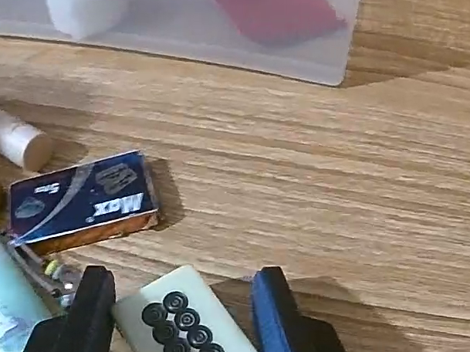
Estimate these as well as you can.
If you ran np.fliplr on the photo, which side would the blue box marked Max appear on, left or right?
right
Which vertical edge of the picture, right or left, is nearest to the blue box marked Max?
left
